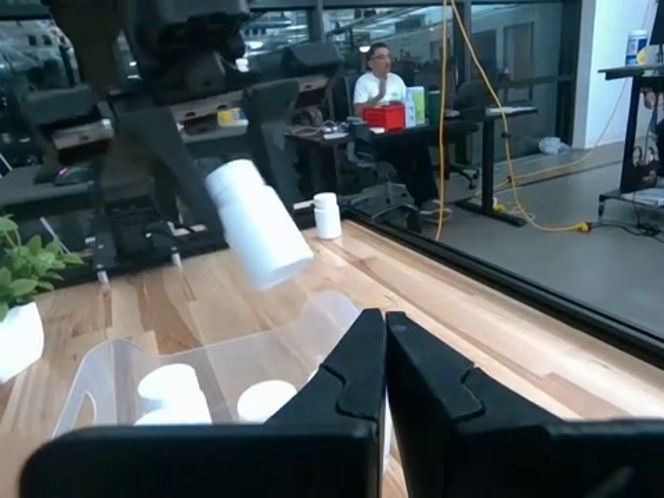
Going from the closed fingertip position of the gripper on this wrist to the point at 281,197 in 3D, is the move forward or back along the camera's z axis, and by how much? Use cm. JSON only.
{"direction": "forward", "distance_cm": 16.6}

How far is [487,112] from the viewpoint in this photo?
3.166 meters

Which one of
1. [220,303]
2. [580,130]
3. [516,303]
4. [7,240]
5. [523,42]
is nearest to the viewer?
[7,240]

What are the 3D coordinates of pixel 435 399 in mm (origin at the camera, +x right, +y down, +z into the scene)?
(15, 22, 64)

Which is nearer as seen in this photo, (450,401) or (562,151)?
(450,401)

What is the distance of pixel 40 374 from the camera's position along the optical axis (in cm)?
45.9

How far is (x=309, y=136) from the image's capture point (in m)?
2.730

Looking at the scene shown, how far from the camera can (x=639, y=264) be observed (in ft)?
7.900

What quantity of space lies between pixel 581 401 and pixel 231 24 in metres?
0.354

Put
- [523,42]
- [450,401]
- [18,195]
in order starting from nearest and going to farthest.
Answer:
1. [450,401]
2. [18,195]
3. [523,42]

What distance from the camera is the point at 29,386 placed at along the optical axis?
1.444 ft

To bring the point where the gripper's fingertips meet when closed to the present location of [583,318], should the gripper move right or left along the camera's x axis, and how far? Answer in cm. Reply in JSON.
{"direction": "right", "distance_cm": 22.9}

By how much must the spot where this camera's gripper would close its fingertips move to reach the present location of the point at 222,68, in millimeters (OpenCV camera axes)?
(-81, -129, 166)

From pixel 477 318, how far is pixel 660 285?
88.92 inches

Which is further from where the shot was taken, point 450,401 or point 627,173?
point 627,173

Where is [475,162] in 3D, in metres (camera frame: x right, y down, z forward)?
(1.208, -0.727, 3.728)

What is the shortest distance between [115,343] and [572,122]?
4.958 meters

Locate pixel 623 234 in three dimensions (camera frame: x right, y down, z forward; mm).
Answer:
(1896, -95, 2831)

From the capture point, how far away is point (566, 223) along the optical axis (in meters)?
3.065

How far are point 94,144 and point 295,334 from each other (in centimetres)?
27.8

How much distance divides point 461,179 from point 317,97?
3612 mm

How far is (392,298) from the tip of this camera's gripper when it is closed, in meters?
0.427

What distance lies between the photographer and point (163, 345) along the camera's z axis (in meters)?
0.487

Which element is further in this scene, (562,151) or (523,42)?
(562,151)

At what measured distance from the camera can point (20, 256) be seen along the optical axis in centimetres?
43.1

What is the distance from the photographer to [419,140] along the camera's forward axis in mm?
2866

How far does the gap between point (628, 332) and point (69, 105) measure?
1.481 feet
